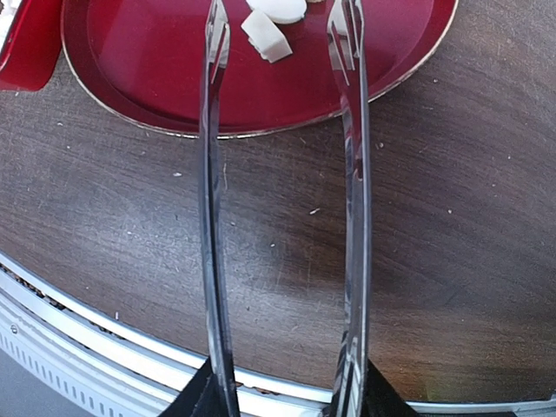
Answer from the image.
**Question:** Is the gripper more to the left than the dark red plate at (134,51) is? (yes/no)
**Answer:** no

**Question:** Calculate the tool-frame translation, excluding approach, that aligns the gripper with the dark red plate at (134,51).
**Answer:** It's 109 millimetres left and 119 millimetres up in the gripper's frame.

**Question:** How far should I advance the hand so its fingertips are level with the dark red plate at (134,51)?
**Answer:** Roughly 141 millimetres ahead of the tips.

